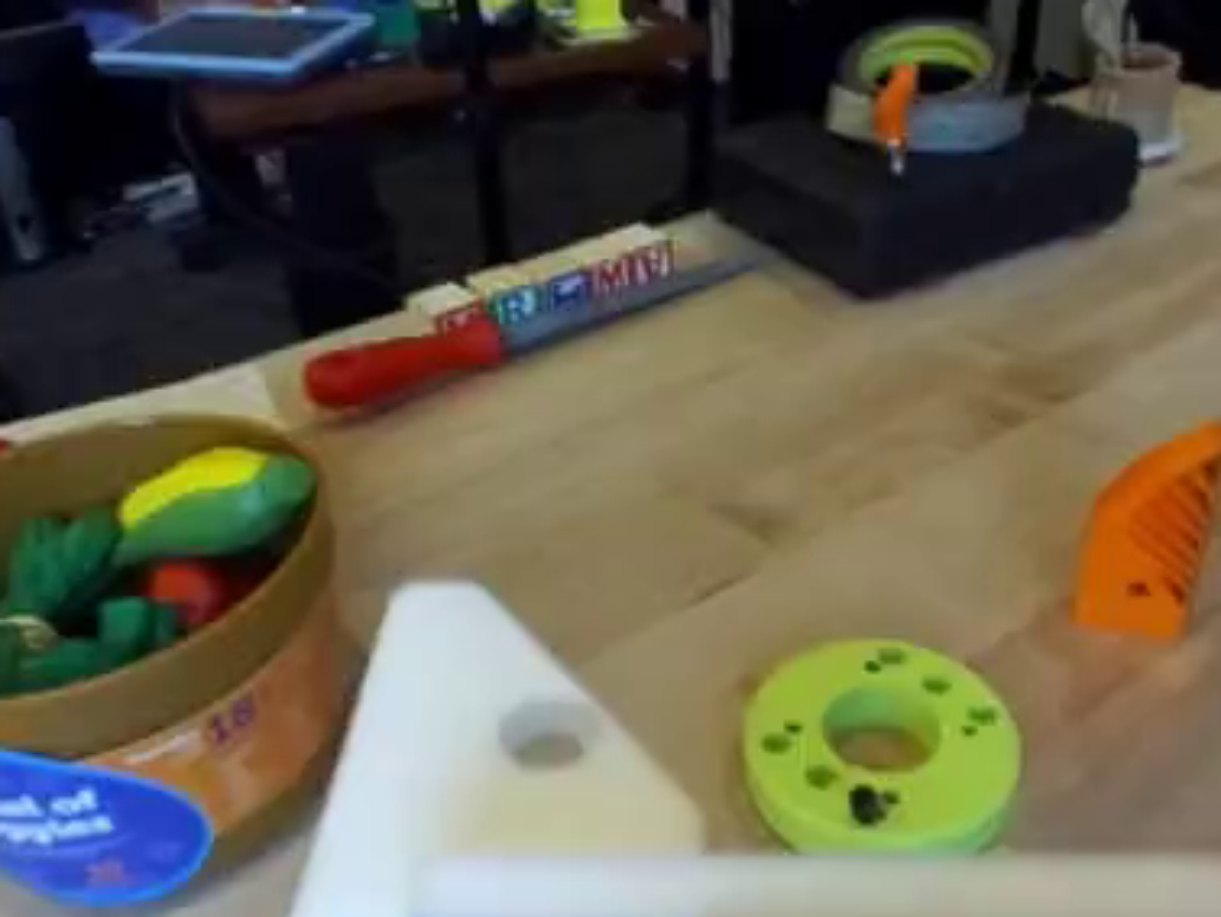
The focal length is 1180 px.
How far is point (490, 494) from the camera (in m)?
0.537
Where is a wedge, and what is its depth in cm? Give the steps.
Pixel: (1157, 533)
Endpoints: (1088, 510), (1208, 538)
Apparent size = sqrt((1208 - 1088)**2 + (538 - 510)**2) = 123 px
Physical size ~ 4.2 cm
Depth = focal length * physical size / apparent size = 1180 * 4.2 / 123 = 40.3 cm
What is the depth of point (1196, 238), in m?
0.753
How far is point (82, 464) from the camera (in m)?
0.405
